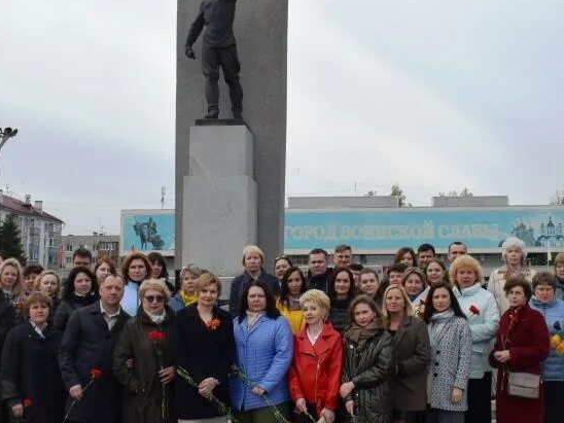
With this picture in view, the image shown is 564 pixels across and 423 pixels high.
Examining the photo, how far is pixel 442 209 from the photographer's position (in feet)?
168

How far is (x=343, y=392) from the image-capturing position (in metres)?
5.85

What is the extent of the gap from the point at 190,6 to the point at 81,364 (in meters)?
8.65

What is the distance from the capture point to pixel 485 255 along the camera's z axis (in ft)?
171

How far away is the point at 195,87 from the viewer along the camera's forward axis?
13540 millimetres

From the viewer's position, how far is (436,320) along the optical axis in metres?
6.34

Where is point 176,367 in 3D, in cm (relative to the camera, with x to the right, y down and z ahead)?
(-76, 113, 595)

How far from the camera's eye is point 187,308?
593 cm

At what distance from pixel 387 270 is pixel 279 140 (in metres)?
6.10

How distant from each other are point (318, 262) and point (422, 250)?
4.52ft

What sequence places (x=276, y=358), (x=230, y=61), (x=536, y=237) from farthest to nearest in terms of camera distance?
(x=536, y=237) > (x=230, y=61) > (x=276, y=358)

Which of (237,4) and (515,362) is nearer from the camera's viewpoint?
(515,362)

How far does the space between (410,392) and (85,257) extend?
3591mm

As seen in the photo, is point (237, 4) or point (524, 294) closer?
point (524, 294)

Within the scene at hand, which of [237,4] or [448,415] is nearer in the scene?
[448,415]

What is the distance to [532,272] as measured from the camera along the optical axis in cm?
878

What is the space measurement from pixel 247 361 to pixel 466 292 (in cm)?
204

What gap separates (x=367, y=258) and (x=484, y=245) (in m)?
7.49

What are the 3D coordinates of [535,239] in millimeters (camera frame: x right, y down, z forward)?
(16182, 1780, 50732)

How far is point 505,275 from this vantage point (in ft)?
25.4

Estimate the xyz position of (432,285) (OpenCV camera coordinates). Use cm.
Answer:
(120, 59, 638)

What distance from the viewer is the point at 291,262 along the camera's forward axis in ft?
26.7

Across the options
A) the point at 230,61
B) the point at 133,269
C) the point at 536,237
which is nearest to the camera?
the point at 133,269
